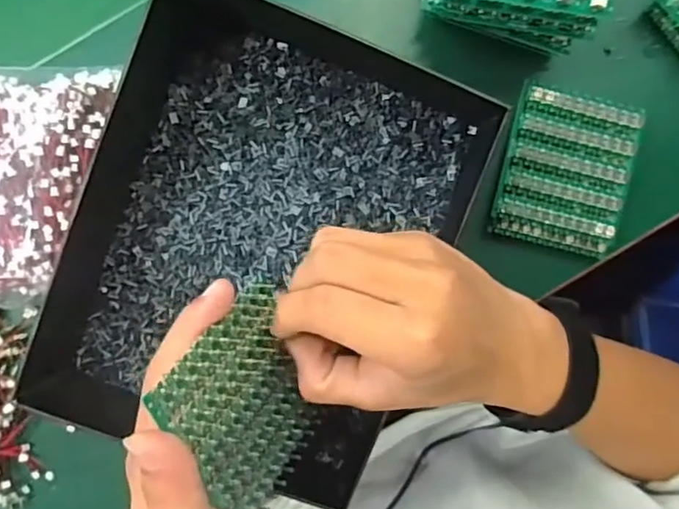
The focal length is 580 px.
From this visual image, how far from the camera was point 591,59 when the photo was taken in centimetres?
38.0

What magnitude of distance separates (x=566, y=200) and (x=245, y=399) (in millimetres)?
238

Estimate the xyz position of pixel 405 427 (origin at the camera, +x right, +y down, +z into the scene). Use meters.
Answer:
(0.062, 0.163, 0.533)

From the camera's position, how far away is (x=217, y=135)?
34.0 cm

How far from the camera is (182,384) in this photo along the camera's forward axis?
8.83 inches

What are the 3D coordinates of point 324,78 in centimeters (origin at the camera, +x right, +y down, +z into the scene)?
(-0.8, -10.1, 33.9)

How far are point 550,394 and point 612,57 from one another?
0.24 m

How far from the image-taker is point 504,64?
0.39m

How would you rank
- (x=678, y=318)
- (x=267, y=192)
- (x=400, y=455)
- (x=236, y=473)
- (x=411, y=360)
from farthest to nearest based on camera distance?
(x=678, y=318)
(x=400, y=455)
(x=267, y=192)
(x=236, y=473)
(x=411, y=360)

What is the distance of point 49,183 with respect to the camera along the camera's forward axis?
1.118ft

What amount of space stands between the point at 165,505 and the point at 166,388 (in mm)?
41

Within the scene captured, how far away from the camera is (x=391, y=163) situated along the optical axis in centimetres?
34.0

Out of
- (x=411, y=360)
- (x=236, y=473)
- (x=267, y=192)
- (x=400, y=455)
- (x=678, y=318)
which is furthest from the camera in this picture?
(x=678, y=318)

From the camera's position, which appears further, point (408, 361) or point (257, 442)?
point (257, 442)

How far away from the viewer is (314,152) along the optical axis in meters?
0.34

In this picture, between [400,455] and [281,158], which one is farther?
[400,455]

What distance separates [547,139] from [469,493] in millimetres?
234

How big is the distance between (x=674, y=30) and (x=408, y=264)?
28.0 cm

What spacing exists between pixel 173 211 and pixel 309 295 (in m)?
0.15

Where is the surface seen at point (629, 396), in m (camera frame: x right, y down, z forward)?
(0.167, 0.082, 0.319)

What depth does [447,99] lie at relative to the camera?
34.6 cm

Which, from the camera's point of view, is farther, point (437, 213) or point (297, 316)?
point (437, 213)

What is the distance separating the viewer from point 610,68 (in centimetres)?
37.8
